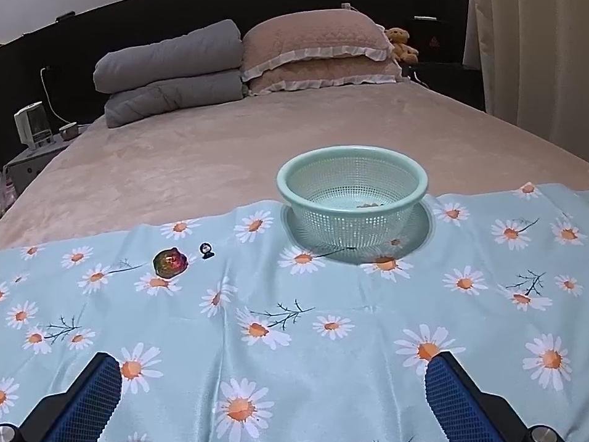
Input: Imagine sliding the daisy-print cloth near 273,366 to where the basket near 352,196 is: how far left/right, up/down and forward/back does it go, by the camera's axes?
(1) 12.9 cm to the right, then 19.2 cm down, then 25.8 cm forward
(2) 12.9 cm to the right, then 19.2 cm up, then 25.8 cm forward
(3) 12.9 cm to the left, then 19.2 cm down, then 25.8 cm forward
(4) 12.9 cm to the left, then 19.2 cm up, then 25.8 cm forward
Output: 2
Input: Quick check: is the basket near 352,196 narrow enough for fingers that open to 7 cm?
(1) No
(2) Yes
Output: 1
